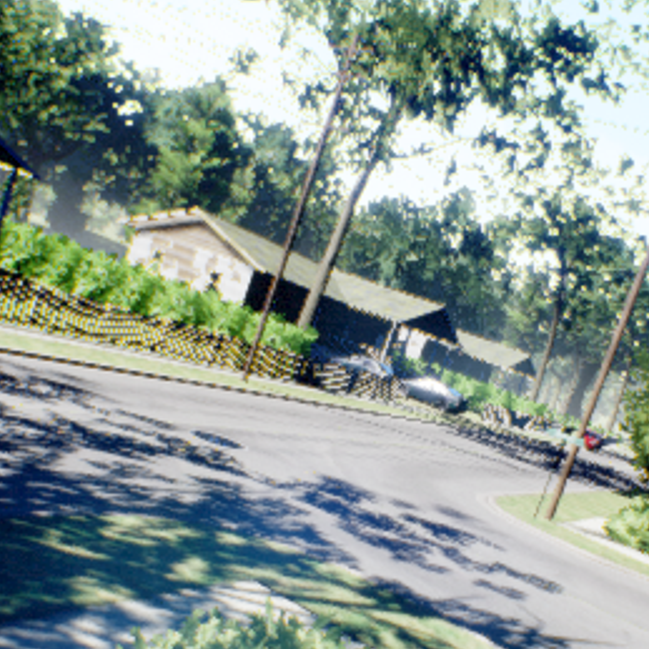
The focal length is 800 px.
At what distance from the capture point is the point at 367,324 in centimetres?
6269

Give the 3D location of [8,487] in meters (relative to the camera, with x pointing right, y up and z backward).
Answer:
(-3.66, -1.98, -9.70)

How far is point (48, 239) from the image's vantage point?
139 feet

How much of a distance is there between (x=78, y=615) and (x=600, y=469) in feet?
145

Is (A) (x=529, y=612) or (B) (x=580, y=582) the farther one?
(B) (x=580, y=582)

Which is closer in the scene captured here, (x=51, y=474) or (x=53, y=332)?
(x=51, y=474)

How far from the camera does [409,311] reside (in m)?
57.6

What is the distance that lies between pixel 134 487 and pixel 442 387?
4001 centimetres

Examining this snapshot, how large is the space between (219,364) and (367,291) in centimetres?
3199

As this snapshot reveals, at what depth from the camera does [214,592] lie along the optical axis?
8.03 metres

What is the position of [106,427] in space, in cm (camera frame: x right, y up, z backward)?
(-376, -190, -1445)

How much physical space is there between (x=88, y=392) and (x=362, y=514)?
6.70 metres

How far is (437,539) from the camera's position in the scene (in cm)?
1391

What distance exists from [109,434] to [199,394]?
8243 mm

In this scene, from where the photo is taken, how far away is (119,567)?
796 centimetres

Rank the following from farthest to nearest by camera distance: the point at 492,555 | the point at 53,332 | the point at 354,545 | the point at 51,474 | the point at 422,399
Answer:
the point at 422,399
the point at 53,332
the point at 492,555
the point at 354,545
the point at 51,474

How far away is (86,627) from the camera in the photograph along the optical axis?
6.49m

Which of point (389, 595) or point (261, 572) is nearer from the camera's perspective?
point (261, 572)

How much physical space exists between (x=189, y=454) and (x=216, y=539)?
15.5 feet

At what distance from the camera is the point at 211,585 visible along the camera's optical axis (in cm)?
822

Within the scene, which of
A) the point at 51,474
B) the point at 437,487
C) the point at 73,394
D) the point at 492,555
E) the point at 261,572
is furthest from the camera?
the point at 437,487

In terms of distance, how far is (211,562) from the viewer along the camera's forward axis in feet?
29.2

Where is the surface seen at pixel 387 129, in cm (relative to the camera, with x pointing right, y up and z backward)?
(280, 789, -3490)
